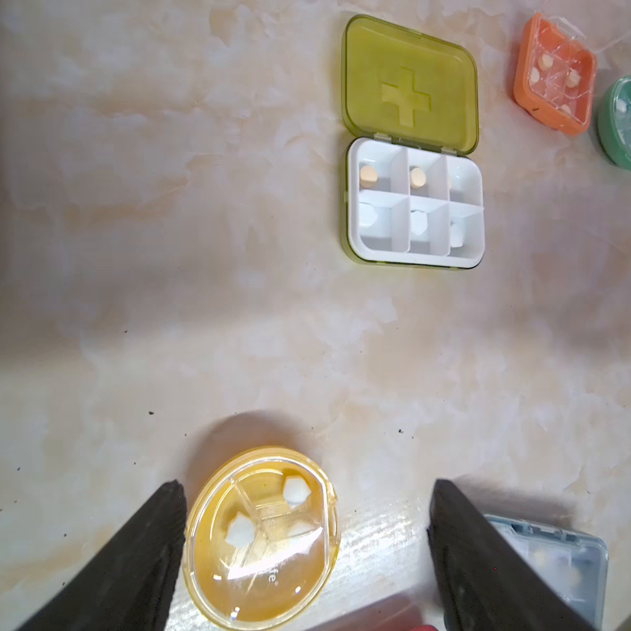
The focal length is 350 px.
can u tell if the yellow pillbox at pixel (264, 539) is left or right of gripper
From what I can see, left.

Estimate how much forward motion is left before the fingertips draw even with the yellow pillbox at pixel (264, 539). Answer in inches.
Approx. 1.7 inches.

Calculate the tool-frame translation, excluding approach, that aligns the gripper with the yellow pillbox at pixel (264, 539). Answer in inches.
Move 0.7 inches to the left and 3.2 inches down.

